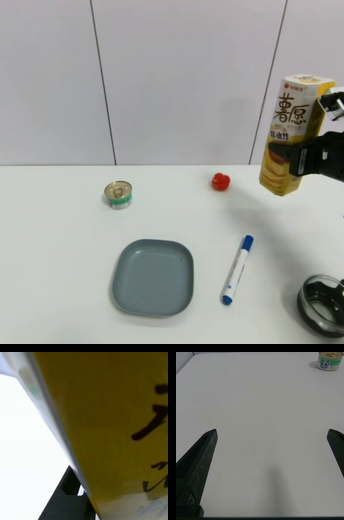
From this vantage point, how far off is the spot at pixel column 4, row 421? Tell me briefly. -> Approximately 41.5 centimeters.
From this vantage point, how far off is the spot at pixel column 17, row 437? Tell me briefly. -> Approximately 38.4 centimeters.
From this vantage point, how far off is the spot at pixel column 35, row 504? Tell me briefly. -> Approximately 30.0 centimeters.
